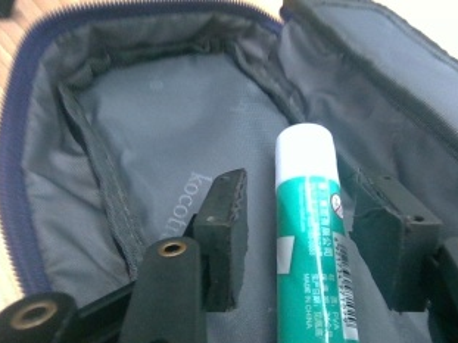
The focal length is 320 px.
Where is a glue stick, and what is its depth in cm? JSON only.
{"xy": [317, 327], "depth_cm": 8.6}
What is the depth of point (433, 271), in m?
0.071
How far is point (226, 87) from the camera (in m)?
0.171
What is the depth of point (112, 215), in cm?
11.7
